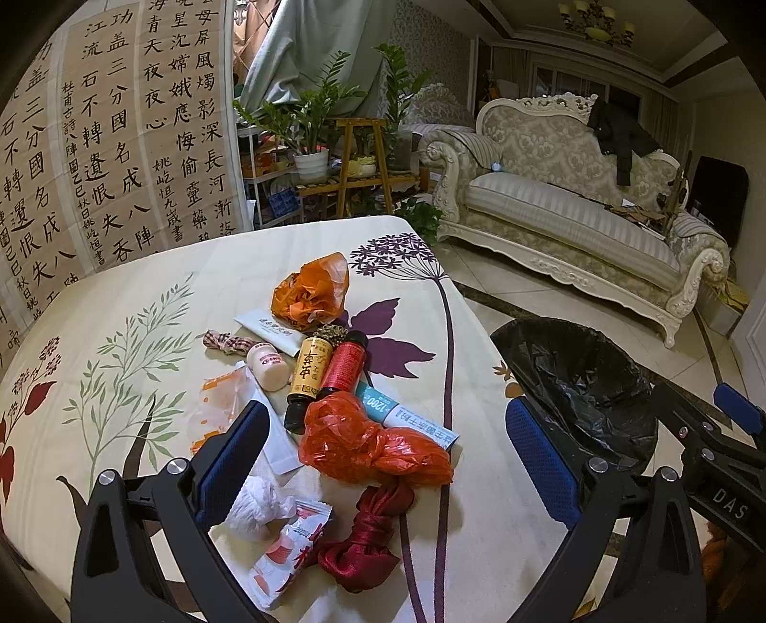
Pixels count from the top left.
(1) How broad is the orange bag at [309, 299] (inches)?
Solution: 1.9 inches.
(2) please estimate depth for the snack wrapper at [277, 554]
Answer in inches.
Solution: 4.1 inches.
